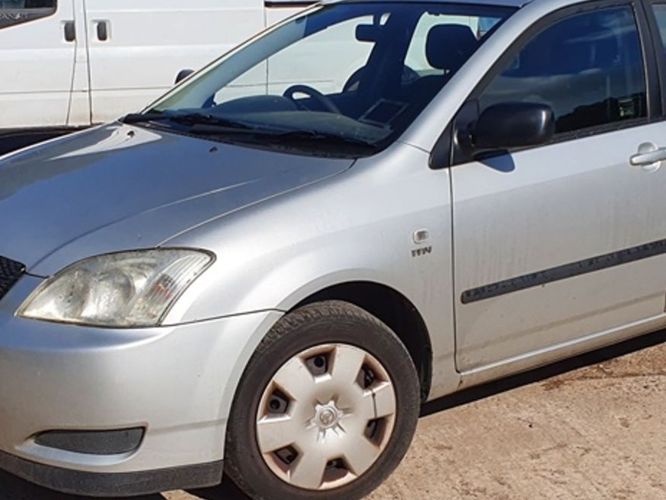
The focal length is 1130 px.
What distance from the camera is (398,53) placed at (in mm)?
4322

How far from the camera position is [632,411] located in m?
4.46

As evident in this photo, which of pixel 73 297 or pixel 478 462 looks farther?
pixel 478 462

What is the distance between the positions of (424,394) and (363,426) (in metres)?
0.37

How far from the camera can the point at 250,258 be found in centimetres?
329

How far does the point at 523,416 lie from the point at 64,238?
196 cm

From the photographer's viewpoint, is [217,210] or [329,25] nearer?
[217,210]

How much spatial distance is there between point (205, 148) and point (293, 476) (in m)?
1.23

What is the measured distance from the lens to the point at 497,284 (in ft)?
12.7

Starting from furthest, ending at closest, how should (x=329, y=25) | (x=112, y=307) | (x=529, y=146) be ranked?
(x=329, y=25) > (x=529, y=146) > (x=112, y=307)

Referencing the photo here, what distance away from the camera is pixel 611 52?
14.3 ft

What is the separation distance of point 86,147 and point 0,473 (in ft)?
4.05

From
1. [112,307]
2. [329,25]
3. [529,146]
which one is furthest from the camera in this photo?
[329,25]

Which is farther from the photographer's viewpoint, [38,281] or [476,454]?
[476,454]

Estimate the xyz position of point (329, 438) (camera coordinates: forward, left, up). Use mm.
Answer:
(3518, 10, -584)

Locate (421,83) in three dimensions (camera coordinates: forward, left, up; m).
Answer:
(4.03, -0.31, 0.59)

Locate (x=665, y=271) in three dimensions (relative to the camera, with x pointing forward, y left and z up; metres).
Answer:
(4.39, -1.27, -0.08)

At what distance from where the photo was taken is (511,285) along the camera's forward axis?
154 inches

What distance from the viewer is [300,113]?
165 inches

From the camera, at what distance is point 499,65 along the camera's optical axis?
4.00 metres

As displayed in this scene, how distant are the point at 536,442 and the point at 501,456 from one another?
0.61 feet

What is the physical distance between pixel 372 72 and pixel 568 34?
74cm

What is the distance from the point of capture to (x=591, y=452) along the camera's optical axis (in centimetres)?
407
